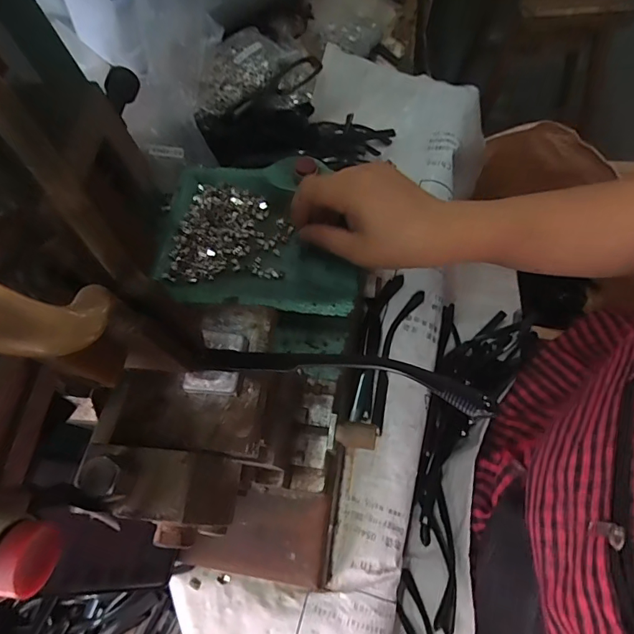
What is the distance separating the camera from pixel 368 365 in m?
0.20

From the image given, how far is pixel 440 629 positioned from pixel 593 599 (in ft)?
0.68

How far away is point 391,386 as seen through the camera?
1.388ft

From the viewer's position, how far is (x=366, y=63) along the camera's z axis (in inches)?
30.77

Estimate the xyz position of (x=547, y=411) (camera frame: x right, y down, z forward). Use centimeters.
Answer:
(24.4, 10.0, 46.9)

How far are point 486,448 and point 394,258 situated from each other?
263mm

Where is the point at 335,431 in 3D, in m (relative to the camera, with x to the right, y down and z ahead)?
(0.014, 0.084, 0.328)

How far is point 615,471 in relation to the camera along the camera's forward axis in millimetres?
249

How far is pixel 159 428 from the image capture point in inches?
8.94

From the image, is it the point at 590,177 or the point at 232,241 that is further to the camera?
the point at 590,177

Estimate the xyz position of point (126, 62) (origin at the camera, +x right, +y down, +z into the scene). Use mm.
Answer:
(-268, -358, 624)

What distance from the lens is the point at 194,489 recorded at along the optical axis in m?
0.20

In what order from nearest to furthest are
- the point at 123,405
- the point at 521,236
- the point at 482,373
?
the point at 123,405
the point at 521,236
the point at 482,373

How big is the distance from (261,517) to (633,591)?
23.9 cm

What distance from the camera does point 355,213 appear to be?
353mm

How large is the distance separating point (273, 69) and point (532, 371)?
1.751 feet

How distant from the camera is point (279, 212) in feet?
1.53

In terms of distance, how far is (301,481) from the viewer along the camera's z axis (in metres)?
0.34

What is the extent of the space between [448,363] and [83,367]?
47.4 centimetres

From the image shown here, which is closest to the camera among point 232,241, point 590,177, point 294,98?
point 232,241

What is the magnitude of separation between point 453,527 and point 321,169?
395 mm

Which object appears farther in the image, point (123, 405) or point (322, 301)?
point (322, 301)

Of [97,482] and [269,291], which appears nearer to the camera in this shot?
[97,482]
